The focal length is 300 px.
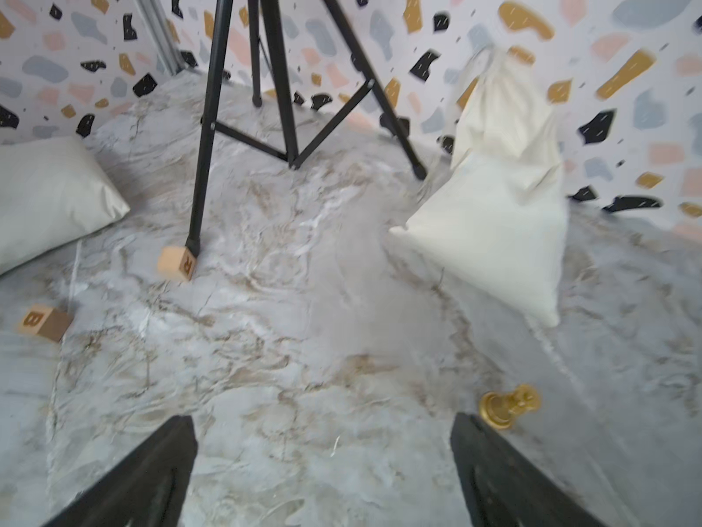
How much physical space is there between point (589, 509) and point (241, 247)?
1.375 feet

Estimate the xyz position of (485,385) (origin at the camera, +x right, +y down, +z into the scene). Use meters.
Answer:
(0.133, 0.115, 0.310)

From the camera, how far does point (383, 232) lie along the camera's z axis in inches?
15.74

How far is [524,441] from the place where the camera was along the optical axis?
287mm

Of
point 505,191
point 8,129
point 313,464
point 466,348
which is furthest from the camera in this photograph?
point 8,129

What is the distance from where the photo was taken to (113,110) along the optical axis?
57.4 centimetres

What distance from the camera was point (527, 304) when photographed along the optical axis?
324mm

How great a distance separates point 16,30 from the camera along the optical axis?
417mm

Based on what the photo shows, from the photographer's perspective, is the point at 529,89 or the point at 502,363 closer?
the point at 502,363

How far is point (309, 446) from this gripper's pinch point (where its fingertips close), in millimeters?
213

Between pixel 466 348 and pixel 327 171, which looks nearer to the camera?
pixel 466 348

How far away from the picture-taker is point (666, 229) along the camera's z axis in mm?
430

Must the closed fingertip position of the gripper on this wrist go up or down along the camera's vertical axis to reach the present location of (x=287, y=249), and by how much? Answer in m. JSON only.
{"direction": "up", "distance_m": 0.068}

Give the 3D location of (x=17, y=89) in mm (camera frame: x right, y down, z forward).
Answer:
(-555, -269, 442)

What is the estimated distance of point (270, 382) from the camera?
0.301 meters

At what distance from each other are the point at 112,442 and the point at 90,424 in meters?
0.033

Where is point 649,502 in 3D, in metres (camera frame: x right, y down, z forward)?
(0.247, 0.186, 0.269)

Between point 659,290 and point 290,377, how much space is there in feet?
1.409

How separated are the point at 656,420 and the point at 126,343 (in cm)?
54.1

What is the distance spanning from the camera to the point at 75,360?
0.992 feet

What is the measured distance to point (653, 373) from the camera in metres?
0.324

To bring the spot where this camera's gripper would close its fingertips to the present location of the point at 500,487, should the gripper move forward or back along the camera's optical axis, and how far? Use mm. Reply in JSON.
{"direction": "back", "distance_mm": 18}

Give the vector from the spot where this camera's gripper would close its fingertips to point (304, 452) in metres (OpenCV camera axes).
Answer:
(-0.036, 0.113, 0.177)

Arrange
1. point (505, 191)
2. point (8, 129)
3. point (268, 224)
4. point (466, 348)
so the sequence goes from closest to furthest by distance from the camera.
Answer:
point (505, 191)
point (466, 348)
point (268, 224)
point (8, 129)

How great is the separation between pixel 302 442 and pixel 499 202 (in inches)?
11.31

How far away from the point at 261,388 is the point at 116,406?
0.491 feet

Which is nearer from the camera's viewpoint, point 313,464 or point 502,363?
point 313,464
